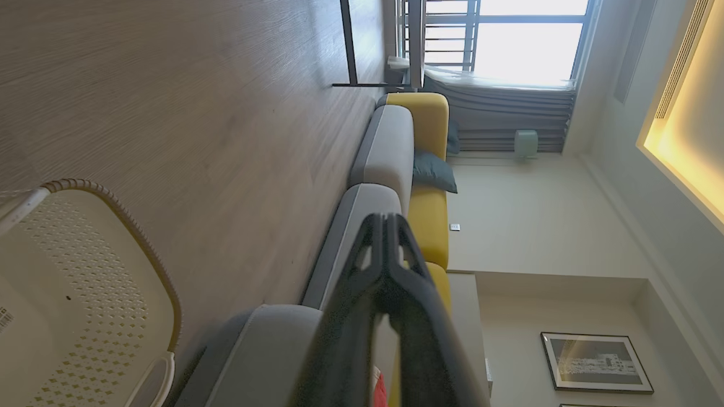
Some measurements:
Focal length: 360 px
1. Along the viewing direction, how far away is the point at <382, 138>? Write numbers in words.
two hundred thirty-seven centimetres
2. Quick check: how far is the point at <61, 44> from the point at <618, 380>? Write numbers in words.
three hundred one centimetres
3. Is the point at <469, 291> set back farther from the camera than the point at <252, 285>?
yes
4. From where this photo was taken, how far away is the point at <663, 372>? Write numbers in words.
two hundred seventeen centimetres
5. distance from the point at <252, 285> to the point at <663, 372>? Write numbers in words.
two hundred seventy centimetres
